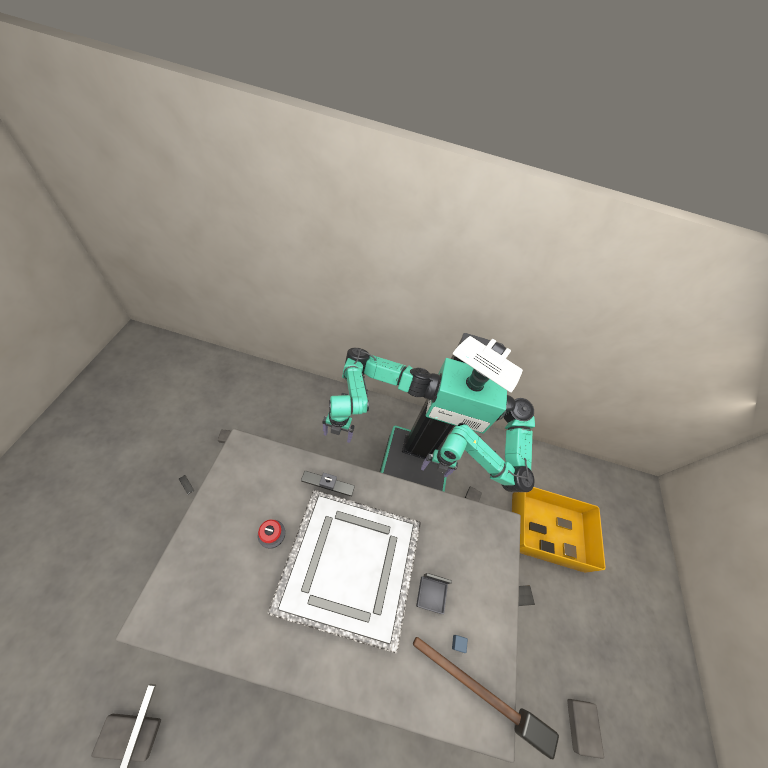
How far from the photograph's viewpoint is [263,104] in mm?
1284

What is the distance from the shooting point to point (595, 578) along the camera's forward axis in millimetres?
2176

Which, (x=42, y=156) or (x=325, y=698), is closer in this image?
(x=325, y=698)

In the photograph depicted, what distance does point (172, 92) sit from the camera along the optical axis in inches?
52.26

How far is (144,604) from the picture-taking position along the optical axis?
116.1 centimetres

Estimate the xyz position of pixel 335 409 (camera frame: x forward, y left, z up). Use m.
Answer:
(1.076, 0.149, -0.079)

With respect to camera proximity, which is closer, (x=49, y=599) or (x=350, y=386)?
(x=350, y=386)

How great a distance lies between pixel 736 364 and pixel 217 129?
8.377 ft

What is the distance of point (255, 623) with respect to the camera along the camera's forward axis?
117.8 cm

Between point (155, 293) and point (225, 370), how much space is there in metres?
0.669

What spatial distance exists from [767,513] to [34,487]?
4.051 metres

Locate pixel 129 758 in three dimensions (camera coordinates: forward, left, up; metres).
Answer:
(1.443, 1.051, -1.547)

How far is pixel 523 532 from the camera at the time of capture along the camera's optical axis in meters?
2.087

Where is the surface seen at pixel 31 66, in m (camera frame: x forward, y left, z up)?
(1.377, 1.390, 1.252)

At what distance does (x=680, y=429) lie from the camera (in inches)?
84.93

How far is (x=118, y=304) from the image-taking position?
253.7cm

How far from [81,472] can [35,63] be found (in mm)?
1951

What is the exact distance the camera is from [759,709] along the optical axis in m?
1.680

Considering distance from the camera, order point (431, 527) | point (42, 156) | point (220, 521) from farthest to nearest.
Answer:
point (42, 156)
point (431, 527)
point (220, 521)

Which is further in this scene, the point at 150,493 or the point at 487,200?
the point at 150,493

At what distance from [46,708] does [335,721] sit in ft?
4.157

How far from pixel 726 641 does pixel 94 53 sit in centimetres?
397.0

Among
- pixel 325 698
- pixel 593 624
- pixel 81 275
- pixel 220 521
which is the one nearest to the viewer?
pixel 325 698
